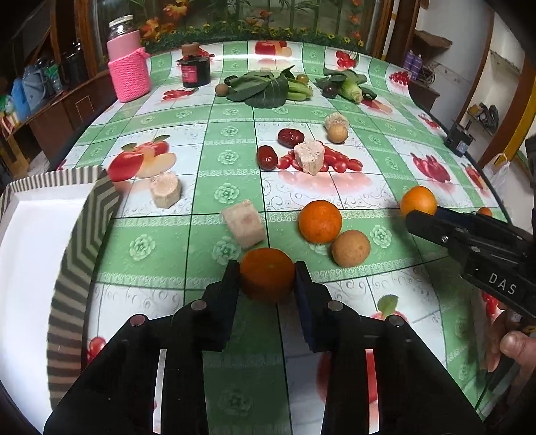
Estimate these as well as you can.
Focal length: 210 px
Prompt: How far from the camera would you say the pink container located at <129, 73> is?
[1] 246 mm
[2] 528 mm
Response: [1] 246 mm

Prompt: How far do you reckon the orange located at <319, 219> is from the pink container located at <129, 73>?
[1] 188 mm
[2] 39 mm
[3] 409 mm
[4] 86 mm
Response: [3] 409 mm

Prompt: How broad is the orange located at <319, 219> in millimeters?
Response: 31 mm

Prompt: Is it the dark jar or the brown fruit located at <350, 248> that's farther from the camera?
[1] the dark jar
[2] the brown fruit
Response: [1] the dark jar

